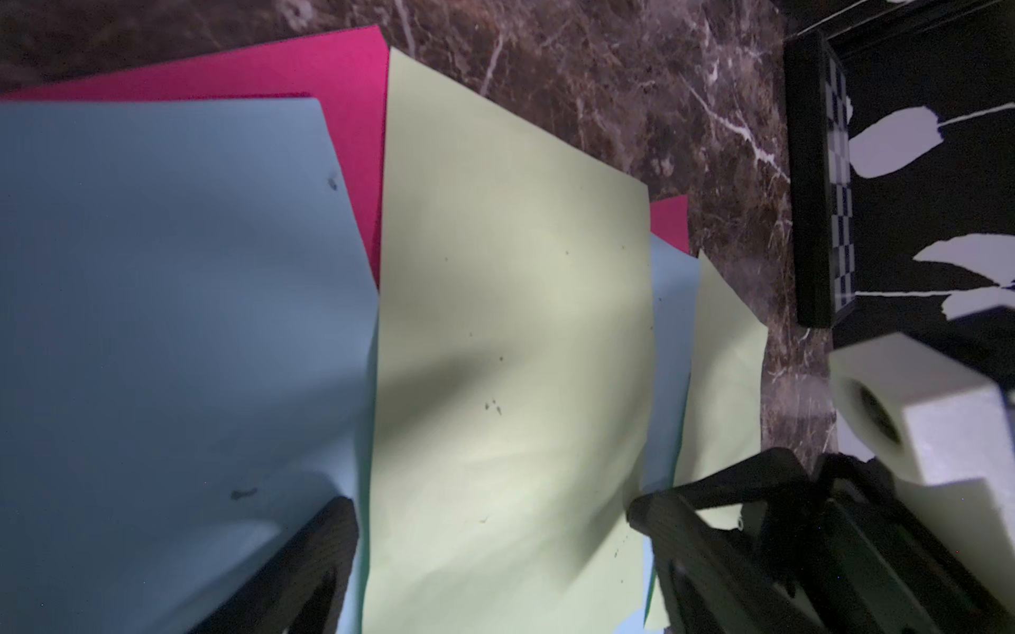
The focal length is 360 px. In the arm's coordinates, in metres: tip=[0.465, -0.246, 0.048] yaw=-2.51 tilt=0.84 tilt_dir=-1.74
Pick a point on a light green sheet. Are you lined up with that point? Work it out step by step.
Light green sheet: pixel (510, 274)
Spot straight below the gripper: (451, 480)
Gap right in the picture ≈ 0.021 m
Gap up in the picture ≈ 0.064 m
Picture right, in the arm's axes = (cos(yaw), sin(yaw)) = (cos(-2.51), sin(-2.51)) = (-0.807, -0.590)
Picture up, in the arm's axes = (-sin(yaw), cos(yaw)) = (0.590, -0.807)
Move = gap right × picture right + gap up × picture up = 0.021 × (-0.807, -0.590) + 0.064 × (0.590, -0.807) = (0.021, -0.064) m
Goal = tip + move = (0.465, -0.246) + (0.021, -0.064) = (0.486, -0.310) m
Distance to move = √(0.021² + (-0.064)²) = 0.067 m
Lined up (within 0.02 m)? 0.067 ≥ 0.02, so no
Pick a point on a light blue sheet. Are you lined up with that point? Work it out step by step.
Light blue sheet: pixel (165, 301)
Spot straight below the gripper: (451, 480)
Gap right in the picture ≈ -0.071 m
Gap up in the picture ≈ 0.051 m
Picture right, in the arm's axes = (cos(yaw), sin(yaw)) = (cos(-2.51), sin(-2.51)) = (-0.807, -0.590)
Picture up, in the arm's axes = (-sin(yaw), cos(yaw)) = (0.590, -0.807)
Move = gap right × picture right + gap up × picture up = -0.071 × (-0.807, -0.590) + 0.051 × (0.590, -0.807) = (0.087, 0.001) m
Goal = tip + move = (0.465, -0.246) + (0.087, 0.001) = (0.552, -0.245) m
Distance to move = √(0.087² + 0.001²) = 0.087 m
Lined up (within 0.02 m)? 0.087 ≥ 0.02, so no
